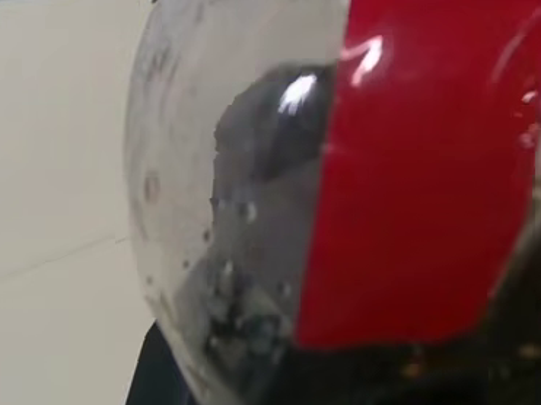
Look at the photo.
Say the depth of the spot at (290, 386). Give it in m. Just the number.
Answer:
0.065
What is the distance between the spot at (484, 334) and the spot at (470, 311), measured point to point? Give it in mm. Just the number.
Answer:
7
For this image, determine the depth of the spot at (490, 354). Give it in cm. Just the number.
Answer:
6.6
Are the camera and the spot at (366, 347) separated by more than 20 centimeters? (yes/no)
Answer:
No.
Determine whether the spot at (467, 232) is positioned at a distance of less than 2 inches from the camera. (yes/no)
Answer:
No.
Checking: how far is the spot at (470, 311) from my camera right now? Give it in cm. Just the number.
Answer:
7.7
